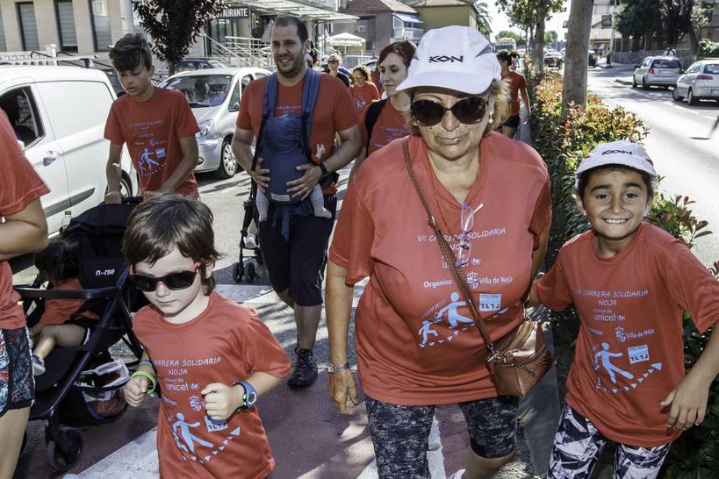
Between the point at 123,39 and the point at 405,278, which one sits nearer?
the point at 405,278

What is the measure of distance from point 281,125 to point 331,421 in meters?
1.98

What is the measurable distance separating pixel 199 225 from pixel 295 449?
2172 millimetres

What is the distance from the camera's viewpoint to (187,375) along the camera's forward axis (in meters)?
2.43

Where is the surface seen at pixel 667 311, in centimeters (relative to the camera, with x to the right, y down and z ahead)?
(111, 26, 262)

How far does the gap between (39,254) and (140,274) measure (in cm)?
246

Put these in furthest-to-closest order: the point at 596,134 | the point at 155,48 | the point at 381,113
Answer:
the point at 155,48
the point at 596,134
the point at 381,113

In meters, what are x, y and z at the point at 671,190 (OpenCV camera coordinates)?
(5.04, -0.77, 11.90)

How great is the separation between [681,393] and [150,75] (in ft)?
14.1

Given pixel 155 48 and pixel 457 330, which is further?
pixel 155 48

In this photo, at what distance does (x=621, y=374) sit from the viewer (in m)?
2.67

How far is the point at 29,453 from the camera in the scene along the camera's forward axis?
4147 mm

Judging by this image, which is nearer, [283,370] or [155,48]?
[283,370]

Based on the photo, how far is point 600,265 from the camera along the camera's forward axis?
2724mm

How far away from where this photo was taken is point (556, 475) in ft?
9.31

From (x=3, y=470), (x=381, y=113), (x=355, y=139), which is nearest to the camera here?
(x=3, y=470)

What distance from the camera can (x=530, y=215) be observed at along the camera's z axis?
253cm

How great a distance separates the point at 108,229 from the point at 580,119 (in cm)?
541

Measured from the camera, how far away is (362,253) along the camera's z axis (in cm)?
257

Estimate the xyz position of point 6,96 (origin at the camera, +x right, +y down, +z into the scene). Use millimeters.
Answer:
(-3600, -1456, 7343)

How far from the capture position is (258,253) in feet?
24.6

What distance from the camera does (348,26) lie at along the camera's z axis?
71.5 meters

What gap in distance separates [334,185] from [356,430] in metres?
1.75
